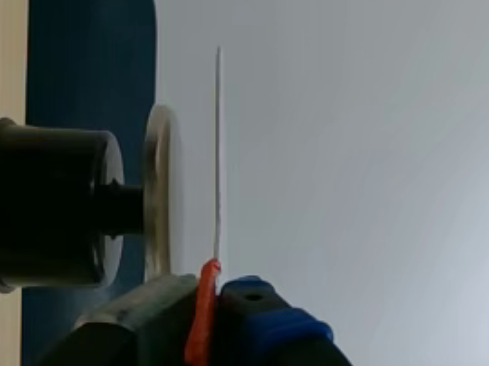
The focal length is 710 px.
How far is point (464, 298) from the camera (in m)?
1.611
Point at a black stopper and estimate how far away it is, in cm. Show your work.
Location: (57, 209)
Edge pixels: (58, 129), (58, 285)
Size in the image = 285 - 129 = 156 px
Actual size ≈ 3.4 cm
Distance = focal length × actual size / size in the image = 710 × 3.4 / 156 = 15.5 cm
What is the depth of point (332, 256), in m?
1.499
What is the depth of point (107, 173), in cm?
15.7
